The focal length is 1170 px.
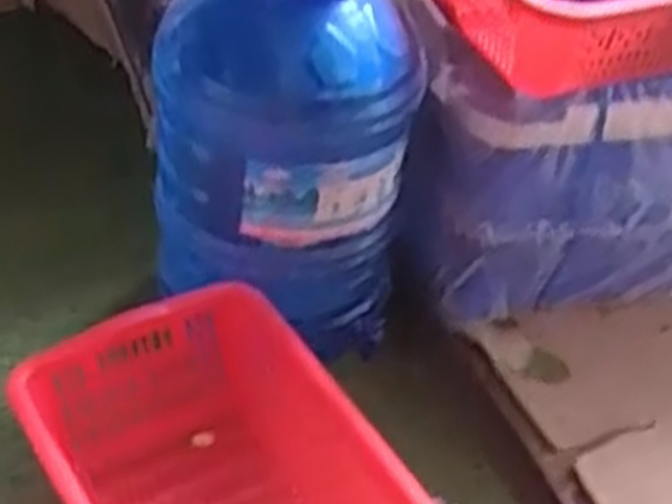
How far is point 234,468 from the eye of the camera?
3.856 feet

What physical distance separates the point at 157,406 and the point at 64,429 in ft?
0.368

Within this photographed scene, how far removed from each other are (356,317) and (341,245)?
0.347ft

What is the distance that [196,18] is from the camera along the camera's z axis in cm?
111.9

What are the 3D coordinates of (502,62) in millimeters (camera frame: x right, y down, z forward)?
(168, -190, 1198)

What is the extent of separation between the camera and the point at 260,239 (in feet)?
3.795

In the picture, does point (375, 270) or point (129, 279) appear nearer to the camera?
point (375, 270)

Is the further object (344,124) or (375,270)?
(375,270)

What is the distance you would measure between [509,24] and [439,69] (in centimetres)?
8.0

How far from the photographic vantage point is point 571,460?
3.994ft

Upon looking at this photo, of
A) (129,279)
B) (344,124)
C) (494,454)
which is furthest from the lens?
(129,279)

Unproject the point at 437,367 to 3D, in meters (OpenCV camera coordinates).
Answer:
(0.111, 0.127, 1.277)

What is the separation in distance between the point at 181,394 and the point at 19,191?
43.1cm

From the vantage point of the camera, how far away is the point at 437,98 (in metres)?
1.181

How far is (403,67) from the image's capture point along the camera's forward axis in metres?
1.118

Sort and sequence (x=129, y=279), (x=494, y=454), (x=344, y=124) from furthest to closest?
(x=129, y=279), (x=494, y=454), (x=344, y=124)

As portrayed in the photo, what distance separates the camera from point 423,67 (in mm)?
1149

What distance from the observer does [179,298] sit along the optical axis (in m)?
1.179

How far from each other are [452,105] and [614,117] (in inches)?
6.53

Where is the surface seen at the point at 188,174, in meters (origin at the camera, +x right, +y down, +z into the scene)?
(-0.154, -0.079, 1.220)

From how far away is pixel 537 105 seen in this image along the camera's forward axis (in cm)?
116.2

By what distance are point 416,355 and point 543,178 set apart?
0.788 ft

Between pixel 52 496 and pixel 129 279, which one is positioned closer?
pixel 52 496
